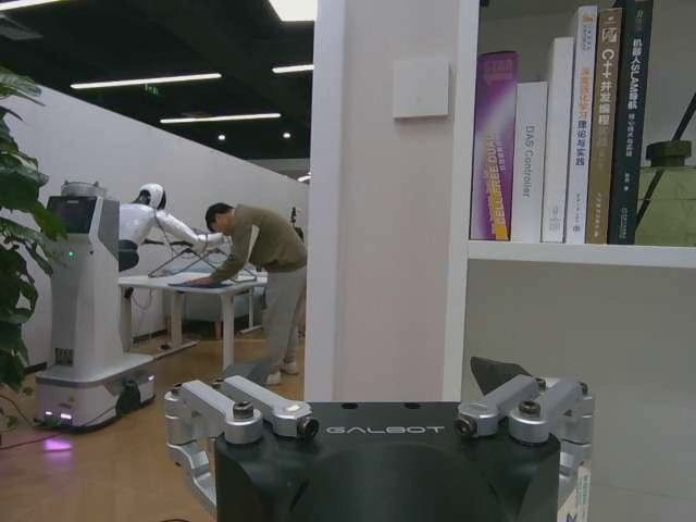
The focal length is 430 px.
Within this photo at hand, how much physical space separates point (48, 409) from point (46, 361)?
111.8cm

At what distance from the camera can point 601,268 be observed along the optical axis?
0.595m

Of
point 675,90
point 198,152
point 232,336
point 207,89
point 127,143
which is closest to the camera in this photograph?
point 675,90

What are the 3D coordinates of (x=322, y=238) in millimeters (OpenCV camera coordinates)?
(-40, -45, 713)

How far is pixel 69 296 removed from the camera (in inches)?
89.31

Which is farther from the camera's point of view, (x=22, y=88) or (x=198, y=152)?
(x=198, y=152)

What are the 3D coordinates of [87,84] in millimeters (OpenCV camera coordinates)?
(-3898, -2737, 6412)

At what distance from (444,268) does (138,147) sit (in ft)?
13.433

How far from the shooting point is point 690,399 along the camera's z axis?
575mm

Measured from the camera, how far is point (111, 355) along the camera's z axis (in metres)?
2.426

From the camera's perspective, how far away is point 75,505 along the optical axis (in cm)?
169.6

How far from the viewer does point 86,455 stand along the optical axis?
206.9 cm

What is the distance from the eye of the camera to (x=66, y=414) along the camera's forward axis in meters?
2.255

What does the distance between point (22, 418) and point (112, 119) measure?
2.528m

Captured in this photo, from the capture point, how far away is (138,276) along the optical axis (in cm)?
349.5

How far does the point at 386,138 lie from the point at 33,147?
3.464 meters

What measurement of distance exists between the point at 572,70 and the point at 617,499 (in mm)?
577

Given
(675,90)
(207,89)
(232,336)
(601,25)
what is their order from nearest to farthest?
1. (601,25)
2. (675,90)
3. (232,336)
4. (207,89)

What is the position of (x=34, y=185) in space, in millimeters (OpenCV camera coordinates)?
(-1247, -322, 1702)

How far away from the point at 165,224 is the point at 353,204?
2.338m

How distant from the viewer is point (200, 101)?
21.741 ft

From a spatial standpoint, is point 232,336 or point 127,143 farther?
point 127,143
